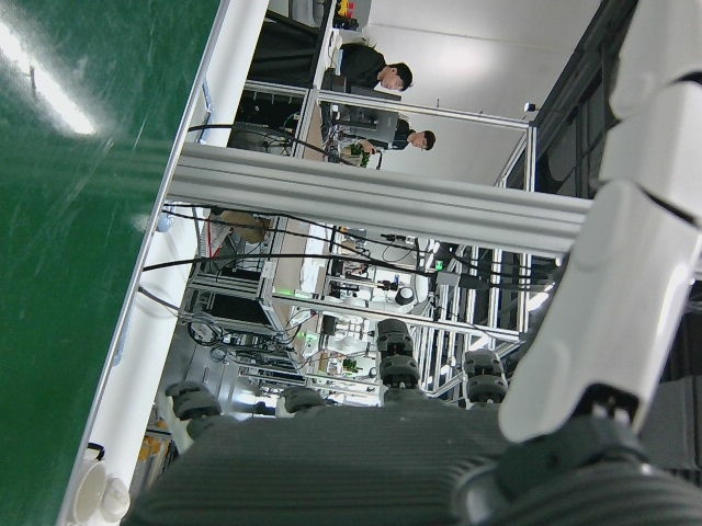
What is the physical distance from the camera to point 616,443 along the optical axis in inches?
3.90

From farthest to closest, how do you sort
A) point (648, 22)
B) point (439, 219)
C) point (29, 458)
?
point (439, 219) > point (29, 458) > point (648, 22)

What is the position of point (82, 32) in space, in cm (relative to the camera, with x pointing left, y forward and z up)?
(13.2, 24.8, 11.5)

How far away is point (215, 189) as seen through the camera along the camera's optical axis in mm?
568

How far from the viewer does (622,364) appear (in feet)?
0.391

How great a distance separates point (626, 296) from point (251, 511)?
0.410 ft

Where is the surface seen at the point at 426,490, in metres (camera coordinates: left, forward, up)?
(-0.016, 0.109, -0.048)

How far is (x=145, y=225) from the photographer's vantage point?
36.0 cm

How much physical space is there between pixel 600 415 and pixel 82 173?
0.871 ft

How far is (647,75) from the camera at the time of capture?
0.618ft

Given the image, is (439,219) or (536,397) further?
(439,219)

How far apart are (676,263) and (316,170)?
447 millimetres

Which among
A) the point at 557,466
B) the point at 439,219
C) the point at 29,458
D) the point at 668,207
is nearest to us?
the point at 557,466

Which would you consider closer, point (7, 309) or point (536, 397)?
point (536, 397)

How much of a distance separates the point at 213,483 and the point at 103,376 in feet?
0.847

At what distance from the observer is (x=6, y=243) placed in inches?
8.58

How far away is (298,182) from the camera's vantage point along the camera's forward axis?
0.566m

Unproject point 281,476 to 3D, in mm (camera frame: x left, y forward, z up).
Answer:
(16, 111, -46)

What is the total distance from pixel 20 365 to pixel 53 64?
14.1cm

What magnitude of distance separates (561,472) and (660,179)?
0.368 ft

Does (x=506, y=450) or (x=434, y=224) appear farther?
(x=434, y=224)

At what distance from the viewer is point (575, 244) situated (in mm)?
180

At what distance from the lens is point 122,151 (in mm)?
308
